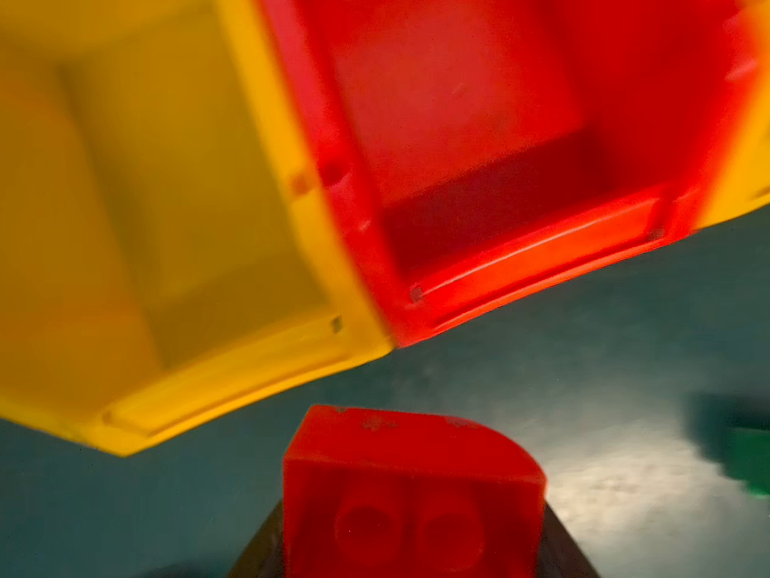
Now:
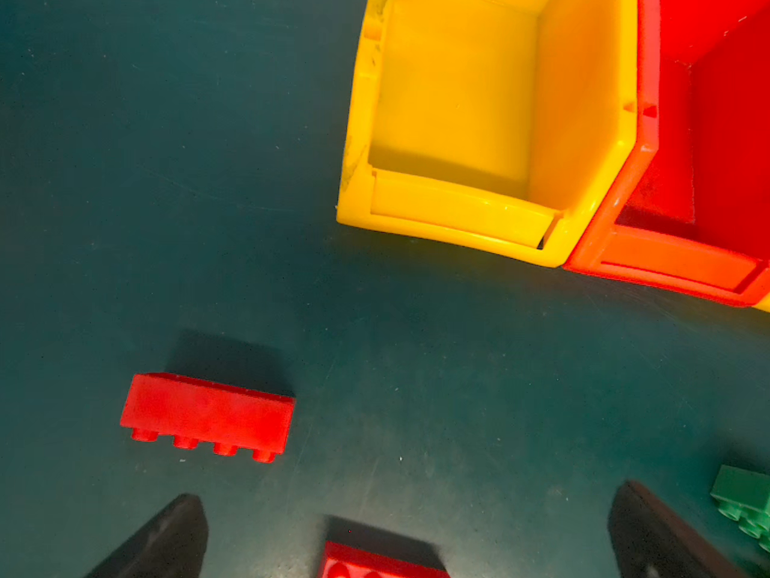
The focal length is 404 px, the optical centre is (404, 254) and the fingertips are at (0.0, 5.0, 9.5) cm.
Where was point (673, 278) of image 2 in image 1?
[544, 279]
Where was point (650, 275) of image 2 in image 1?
[509, 294]
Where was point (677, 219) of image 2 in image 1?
[555, 137]
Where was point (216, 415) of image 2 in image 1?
out of view
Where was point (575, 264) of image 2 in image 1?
[406, 341]
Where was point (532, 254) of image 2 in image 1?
[348, 362]
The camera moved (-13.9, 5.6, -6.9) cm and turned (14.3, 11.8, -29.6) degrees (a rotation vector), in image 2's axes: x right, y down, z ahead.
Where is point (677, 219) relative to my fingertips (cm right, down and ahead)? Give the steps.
Match in image 1: (555, 137)
Lens distortion: small
Corrected for the turn = (555, 137) rotated by (-14.3, -11.8, 29.6) degrees = (477, 303)
Parallax in x = 477 - 677 = -200 px
Pixels from centre = 477 - 404 = 73 px
Depth = (focal length × move right - pixels from centre × move ahead) / parallax = (404 × (-13.9) - 73 × (-6.9)) / (-200) = (-5615.6 - (-503.7)) / (-200) = -5111.9 / (-200) = 25.6 cm
Right of the camera = (x - centre x) × depth / focal length = (677 - 404) × 25.6 / 404 = 17.3 cm
Down from the camera = (y - centre y) × depth / focal length = (219 - 254) × 25.6 / 404 = -2.2 cm
From the fingertips = (right, down, depth) - fingertips = (17.3, -2.2, 25.6) - (0.0, 5.0, 9.5) = (17.3, -7.2, 16.1) cm
Between the fingers? no
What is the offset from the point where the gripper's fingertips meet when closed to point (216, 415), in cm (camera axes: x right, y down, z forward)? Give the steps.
Match in image 1: out of view, so can't triangulate
Depth by eye ≈ 16.8 cm
Right of the camera ≈ -7.8 cm
Down from the camera ≈ 6.3 cm
From the fingertips = (right, down, depth) - fingertips = (-7.8, 6.3, 16.8) - (0.0, 5.0, 9.5) = (-7.8, 1.3, 7.3) cm
Between the fingers? no
